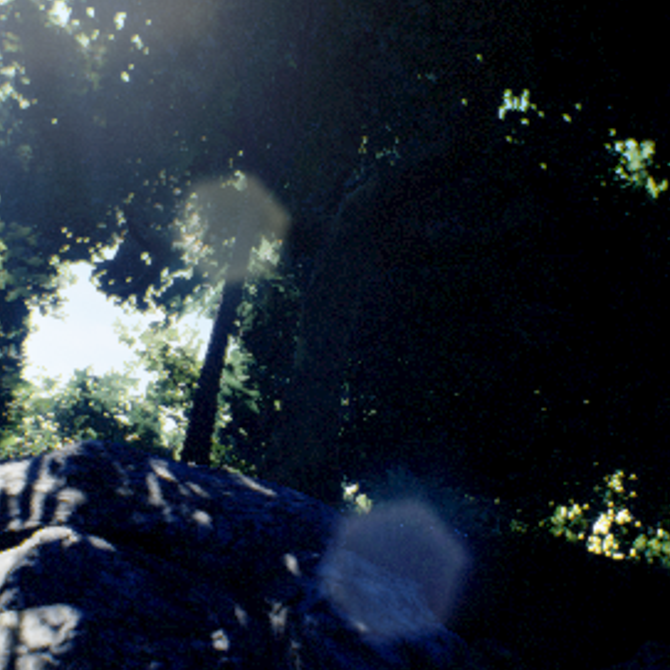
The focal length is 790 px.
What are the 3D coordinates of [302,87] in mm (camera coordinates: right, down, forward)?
(-924, -6816, 22345)

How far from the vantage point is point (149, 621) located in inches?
276

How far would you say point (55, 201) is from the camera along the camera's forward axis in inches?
1119

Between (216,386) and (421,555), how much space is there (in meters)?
12.6

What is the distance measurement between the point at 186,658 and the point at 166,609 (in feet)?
1.95

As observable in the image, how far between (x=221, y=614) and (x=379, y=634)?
1.54 metres

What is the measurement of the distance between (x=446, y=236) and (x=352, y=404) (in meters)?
13.6

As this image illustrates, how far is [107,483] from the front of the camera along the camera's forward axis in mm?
8987

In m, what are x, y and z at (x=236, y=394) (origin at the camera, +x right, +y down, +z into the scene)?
(-5.11, 3.11, 40.33)

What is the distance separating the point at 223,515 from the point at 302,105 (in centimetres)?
1637

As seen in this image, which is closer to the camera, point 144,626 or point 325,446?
point 144,626

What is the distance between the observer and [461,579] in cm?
873

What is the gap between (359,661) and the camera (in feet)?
21.7

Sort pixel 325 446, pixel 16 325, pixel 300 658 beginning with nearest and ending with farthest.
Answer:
1. pixel 300 658
2. pixel 325 446
3. pixel 16 325

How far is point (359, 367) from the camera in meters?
39.9

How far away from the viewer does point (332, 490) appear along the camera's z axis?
24495 millimetres

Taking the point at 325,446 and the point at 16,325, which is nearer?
the point at 325,446

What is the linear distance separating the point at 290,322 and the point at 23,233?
98.3 ft

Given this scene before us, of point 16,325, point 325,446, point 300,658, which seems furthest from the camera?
point 16,325

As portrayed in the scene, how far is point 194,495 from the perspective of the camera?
904 centimetres

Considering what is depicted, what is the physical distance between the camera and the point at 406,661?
669 cm

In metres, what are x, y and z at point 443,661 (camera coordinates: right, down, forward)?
(0.92, 2.79, 6.66)
